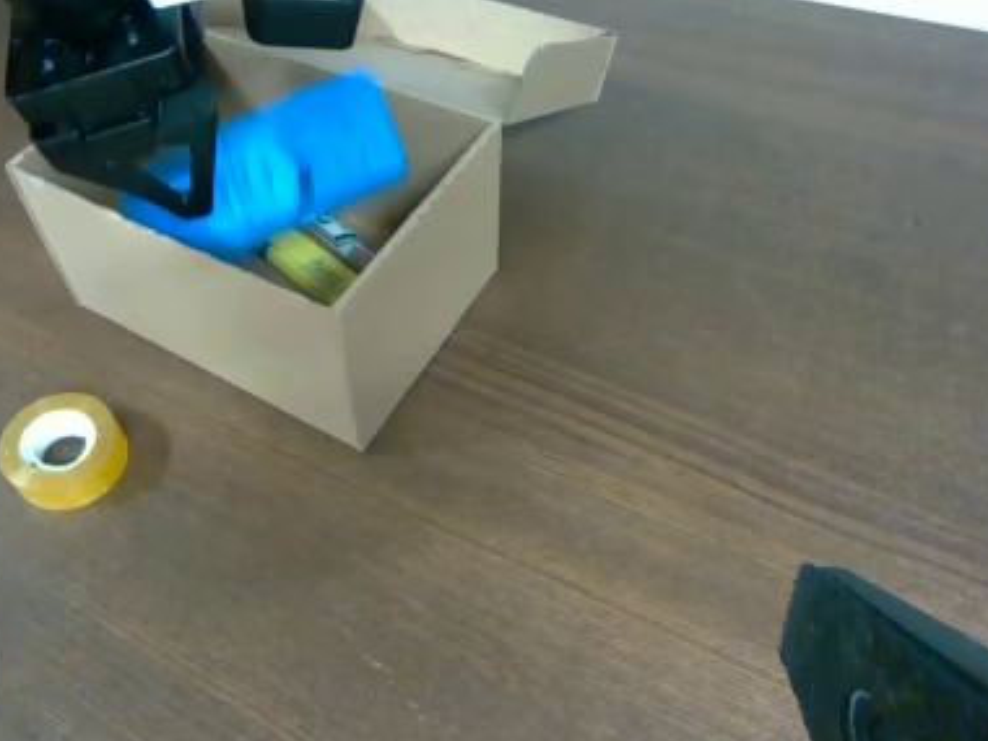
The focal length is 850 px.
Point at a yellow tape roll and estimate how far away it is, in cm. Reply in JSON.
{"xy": [61, 479], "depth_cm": 38.1}
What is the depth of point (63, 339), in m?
0.459
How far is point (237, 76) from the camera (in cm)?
47.0
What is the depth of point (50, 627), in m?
0.354
